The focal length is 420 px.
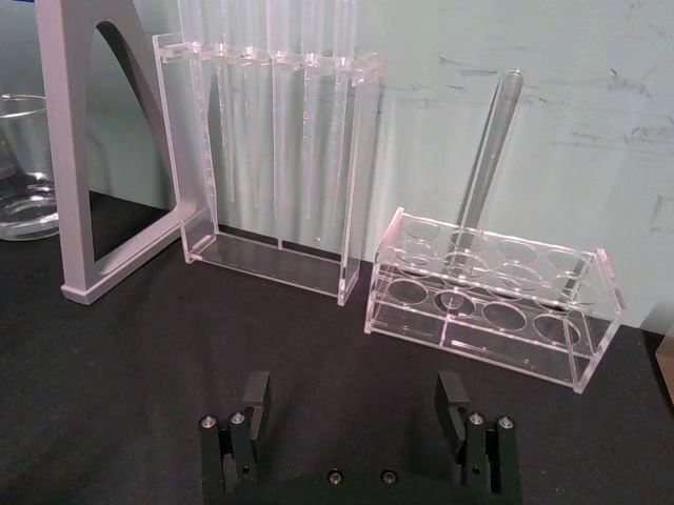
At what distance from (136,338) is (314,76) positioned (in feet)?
0.77

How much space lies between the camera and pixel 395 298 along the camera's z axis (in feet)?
1.10

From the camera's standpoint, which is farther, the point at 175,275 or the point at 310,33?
the point at 175,275

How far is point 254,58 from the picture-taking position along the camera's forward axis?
0.28 metres

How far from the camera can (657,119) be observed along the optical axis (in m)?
0.26

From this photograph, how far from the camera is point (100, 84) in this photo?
0.41 metres

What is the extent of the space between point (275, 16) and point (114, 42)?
5.02 inches

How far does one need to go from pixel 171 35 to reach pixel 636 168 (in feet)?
1.11

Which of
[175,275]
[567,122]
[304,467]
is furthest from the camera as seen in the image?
[175,275]

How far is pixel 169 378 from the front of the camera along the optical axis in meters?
0.27

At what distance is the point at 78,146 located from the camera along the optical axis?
0.28 metres

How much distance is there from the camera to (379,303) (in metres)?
0.33

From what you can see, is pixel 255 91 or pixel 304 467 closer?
pixel 304 467

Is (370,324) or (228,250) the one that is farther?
(228,250)

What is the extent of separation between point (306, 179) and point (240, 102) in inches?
3.36

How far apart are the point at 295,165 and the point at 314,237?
0.239 feet

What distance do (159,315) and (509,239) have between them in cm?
27.7

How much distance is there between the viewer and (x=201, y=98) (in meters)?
0.31

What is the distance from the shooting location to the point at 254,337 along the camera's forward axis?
30.2cm

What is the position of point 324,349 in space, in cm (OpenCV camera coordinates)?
(-0.7, 7.0, 29.6)

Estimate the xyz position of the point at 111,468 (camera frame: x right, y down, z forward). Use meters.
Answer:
(-0.117, 0.114, 0.216)

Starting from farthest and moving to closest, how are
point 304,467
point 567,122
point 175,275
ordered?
point 175,275
point 567,122
point 304,467

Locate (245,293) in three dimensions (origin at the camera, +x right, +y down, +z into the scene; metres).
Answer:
(-0.073, 0.033, 0.343)
